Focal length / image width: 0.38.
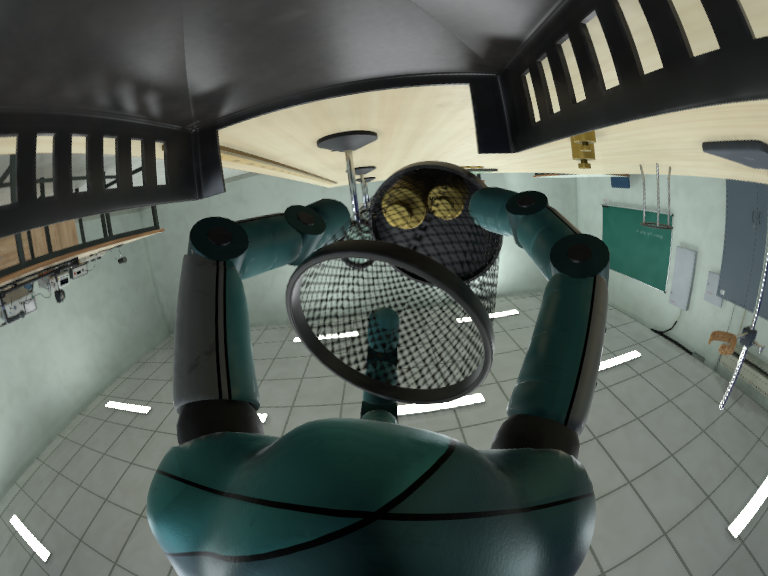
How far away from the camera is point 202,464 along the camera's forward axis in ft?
0.115

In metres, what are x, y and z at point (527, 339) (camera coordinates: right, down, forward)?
(2.267, 0.814, 4.230)

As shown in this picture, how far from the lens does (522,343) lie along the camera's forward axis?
414.7 centimetres

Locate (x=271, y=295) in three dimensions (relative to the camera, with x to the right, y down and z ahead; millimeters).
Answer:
(-2361, 157, 5875)

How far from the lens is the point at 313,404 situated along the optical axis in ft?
11.212

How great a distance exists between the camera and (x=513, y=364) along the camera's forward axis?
12.070 ft

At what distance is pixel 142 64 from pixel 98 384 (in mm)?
6553

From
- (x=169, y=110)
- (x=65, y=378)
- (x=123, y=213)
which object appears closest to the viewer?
(x=169, y=110)

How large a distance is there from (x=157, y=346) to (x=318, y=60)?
25.008 ft

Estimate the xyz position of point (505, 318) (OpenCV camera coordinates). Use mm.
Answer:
(2222, 558, 5059)

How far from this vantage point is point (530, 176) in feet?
17.326

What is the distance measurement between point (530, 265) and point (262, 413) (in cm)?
576.4

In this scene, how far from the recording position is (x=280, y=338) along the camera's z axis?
5.384 m

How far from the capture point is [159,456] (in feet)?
7.791

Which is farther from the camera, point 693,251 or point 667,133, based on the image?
point 693,251

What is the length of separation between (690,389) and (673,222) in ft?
8.156

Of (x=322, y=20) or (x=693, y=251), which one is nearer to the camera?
(x=322, y=20)

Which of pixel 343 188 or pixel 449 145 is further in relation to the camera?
pixel 343 188

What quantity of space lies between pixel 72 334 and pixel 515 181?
8994 millimetres

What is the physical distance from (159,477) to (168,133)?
0.226m

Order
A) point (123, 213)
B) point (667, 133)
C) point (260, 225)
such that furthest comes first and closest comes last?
point (123, 213) > point (667, 133) > point (260, 225)

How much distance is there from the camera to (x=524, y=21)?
8.9 centimetres

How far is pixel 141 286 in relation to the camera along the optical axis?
5.185m
